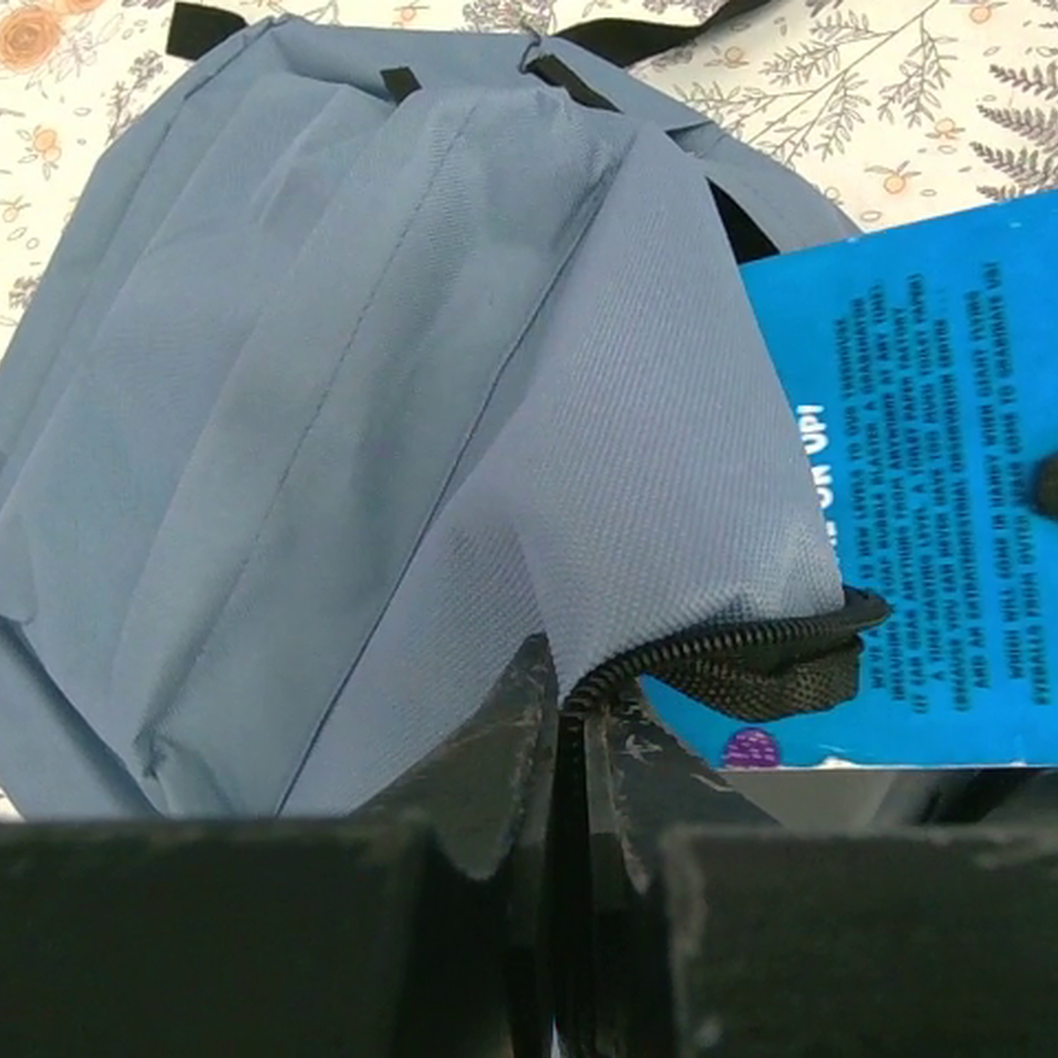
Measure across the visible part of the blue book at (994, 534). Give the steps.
Real size: about 12.7 cm
Endpoints: (945, 217), (1031, 764)
Apparent size = sqrt((1031 - 945)^2 + (764 - 217)^2) = 554 px
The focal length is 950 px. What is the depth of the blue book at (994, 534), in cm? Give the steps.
Distance = focal length * real size / apparent size = 950 * 12.7 / 554 = 21.8 cm
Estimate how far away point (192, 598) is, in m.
0.30
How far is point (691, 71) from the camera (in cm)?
42.9
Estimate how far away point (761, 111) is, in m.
0.42
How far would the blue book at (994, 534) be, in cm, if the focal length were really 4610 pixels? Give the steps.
Distance = focal length * real size / apparent size = 4610 * 12.7 / 554 = 105.7 cm
